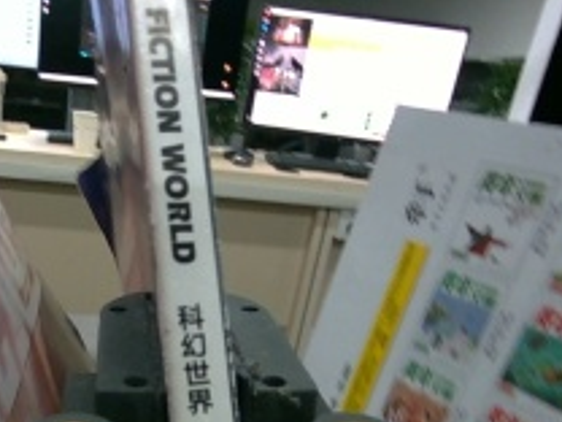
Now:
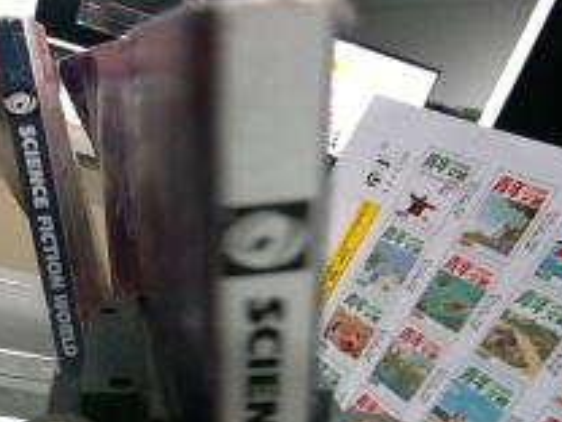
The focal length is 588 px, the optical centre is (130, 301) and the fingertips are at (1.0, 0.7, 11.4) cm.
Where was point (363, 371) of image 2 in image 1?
out of view
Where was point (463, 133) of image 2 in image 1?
[528, 141]
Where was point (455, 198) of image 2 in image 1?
[533, 229]
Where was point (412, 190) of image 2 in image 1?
[469, 223]
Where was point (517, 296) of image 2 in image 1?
out of view
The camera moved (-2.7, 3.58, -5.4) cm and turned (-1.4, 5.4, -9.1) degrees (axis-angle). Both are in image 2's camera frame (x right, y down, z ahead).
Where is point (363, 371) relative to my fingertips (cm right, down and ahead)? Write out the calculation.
Same point in image 1: out of view, so can't triangulate
Depth by eye ≈ 27.1 cm
Right of the camera = (x − centre x) × depth / focal length = (363 − 130) × 27.1 / 588 = 10.7 cm
Down from the camera = (y − centre y) × depth / focal length = (371 − 301) × 27.1 / 588 = 3.2 cm
From the fingertips = (right, down, depth) − fingertips = (10.7, 3.2, 27.1) − (1.0, 0.7, 11.4) = (9.7, 2.5, 15.7) cm
If I closed now, would that point be between the fingertips? no
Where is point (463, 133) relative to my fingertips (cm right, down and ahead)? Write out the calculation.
Same point in image 1: (528, 141)
Lens distortion: small
With the camera's turn undone = (528, 141) rotated by (1.4, -5.4, 9.1) degrees = (474, 193)
Parallax in y = 193 − 133 = 60 px
Pixels from centre = 193 − 301 = -108 px
Depth = (focal length × move down − pixels from centre × move ahead) / parallax = (588 × 3.58 − (-108) × (-5.4)) / 60 = (2105.04 − 583.2) / 60 = 1521.84 / 60 = 25.4 cm
Right of the camera ≈ 14.5 cm
Down from the camera ≈ -7.3 cm
From the fingertips = (right, down, depth) − fingertips = (14.5, -7.3, 25.4) − (1.0, 0.7, 11.4) = (13.5, -8.0, 14.0) cm
If I closed now, would that point be between the fingertips? no
